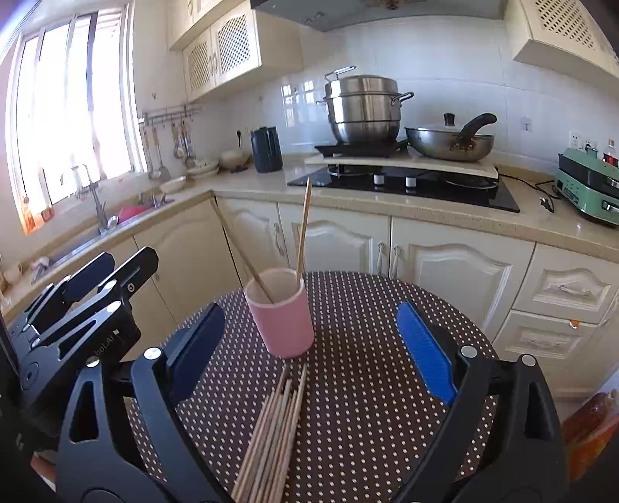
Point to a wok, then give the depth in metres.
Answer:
[451, 141], 0.550 metres

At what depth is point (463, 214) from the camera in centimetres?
48.0

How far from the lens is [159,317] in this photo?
88.7 centimetres

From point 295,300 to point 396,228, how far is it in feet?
1.381

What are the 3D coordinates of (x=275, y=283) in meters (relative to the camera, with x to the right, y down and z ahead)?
(-0.052, 0.067, 0.346)

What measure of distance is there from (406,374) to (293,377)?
0.515 feet

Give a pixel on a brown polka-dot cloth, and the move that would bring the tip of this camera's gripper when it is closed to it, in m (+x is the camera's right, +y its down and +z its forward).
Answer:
(368, 348), offset (0.084, 0.128, 0.193)

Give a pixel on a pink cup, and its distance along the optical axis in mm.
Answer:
(281, 313), 285 mm

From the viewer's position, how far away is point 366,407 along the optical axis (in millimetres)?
239

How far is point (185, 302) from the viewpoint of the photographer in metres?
1.003

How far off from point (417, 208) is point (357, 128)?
14.81 inches

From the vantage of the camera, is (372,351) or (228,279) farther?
(228,279)

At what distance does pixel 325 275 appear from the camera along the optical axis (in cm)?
50.0

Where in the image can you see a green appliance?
(588, 186)

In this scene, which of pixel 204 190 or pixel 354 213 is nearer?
pixel 354 213

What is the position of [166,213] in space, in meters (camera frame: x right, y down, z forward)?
(-0.606, -0.102, 0.869)

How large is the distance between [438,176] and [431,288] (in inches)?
15.22

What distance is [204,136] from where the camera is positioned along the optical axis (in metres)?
1.465

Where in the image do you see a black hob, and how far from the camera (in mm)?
[406,182], 637 mm

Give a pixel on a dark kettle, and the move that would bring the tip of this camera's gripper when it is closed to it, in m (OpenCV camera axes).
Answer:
(267, 149), offset (-0.215, -0.471, 0.977)

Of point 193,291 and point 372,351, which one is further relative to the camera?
point 193,291

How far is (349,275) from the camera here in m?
0.490

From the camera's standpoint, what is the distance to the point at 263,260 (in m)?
1.061
